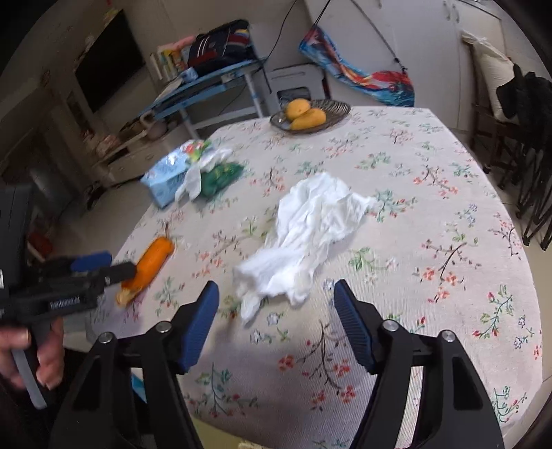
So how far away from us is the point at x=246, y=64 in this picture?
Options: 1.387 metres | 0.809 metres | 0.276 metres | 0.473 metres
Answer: 0.809 metres
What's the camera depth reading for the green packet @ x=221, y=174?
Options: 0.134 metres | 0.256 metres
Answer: 0.256 metres
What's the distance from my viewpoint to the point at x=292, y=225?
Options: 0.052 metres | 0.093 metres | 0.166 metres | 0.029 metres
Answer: 0.166 metres
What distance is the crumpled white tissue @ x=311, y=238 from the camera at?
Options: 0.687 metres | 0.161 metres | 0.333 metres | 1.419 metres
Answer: 0.161 metres
